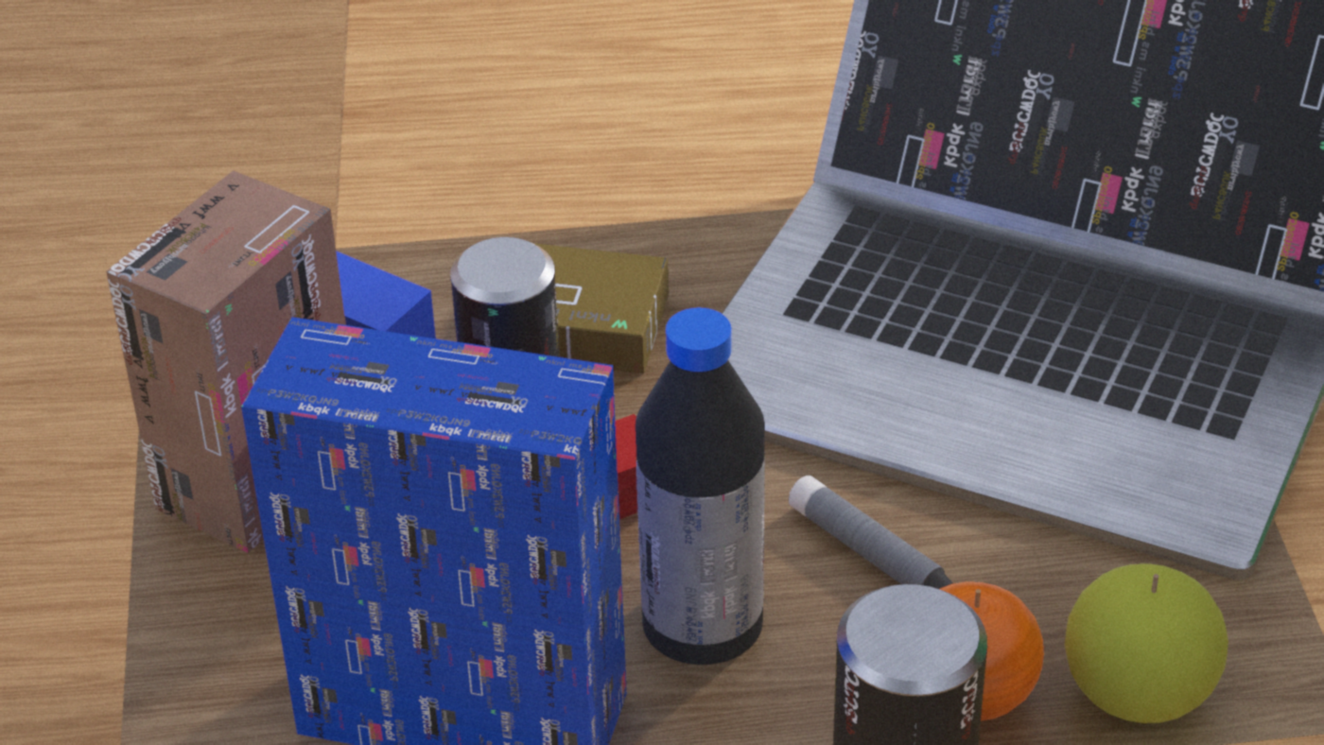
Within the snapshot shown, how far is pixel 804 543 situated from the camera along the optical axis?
133.5cm

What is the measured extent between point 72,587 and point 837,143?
949mm

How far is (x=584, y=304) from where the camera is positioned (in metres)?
1.443

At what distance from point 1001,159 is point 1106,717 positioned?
1.312ft

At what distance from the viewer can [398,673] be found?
1.192 m

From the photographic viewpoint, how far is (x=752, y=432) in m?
1.193

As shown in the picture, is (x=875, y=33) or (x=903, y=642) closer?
(x=903, y=642)

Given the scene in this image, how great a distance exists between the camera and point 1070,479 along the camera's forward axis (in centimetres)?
135.0

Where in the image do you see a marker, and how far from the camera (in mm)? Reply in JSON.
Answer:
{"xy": [865, 535], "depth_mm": 1314}

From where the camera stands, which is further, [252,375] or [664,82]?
[664,82]

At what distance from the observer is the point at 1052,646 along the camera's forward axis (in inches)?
50.26

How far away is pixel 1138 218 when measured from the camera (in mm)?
1486

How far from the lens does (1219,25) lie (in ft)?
4.784

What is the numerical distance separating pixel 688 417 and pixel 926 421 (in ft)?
0.812

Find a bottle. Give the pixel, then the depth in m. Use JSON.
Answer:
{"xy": [701, 498], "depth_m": 1.197}

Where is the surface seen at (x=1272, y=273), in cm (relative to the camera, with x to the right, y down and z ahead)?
(34.9, -5.6, 146.0)

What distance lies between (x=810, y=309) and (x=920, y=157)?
0.136 meters

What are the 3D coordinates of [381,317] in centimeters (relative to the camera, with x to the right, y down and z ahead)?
(-15.1, -3.0, 137.8)

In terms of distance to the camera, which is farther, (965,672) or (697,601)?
(697,601)
